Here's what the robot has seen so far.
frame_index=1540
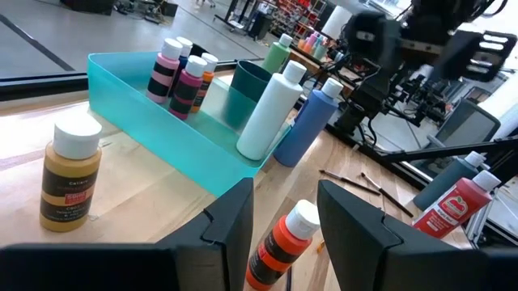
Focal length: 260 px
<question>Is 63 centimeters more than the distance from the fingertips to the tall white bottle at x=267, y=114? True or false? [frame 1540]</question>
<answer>true</answer>
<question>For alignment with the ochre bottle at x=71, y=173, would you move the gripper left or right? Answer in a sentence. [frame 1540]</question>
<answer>Horizontally, the ochre bottle at x=71, y=173 is offset from the gripper to the left.</answer>
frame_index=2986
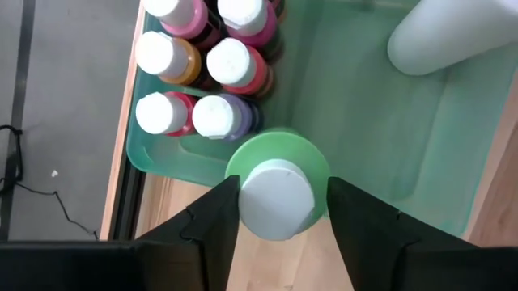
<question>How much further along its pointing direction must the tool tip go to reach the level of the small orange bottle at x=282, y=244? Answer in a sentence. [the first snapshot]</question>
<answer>The gripper's remaining advance to be level with the small orange bottle at x=282, y=244 is 9.1 centimeters.</answer>
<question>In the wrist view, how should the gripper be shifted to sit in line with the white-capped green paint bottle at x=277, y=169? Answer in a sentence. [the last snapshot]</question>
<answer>Lining up the fingers on the white-capped green paint bottle at x=277, y=169 means moving them 0.4 centimeters to the left and 1.6 centimeters up.</answer>
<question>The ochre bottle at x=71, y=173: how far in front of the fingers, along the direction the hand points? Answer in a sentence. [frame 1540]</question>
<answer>Measured along the approach axis, the fingertips are short of the ochre bottle at x=71, y=173 by 7.4 centimeters.</answer>
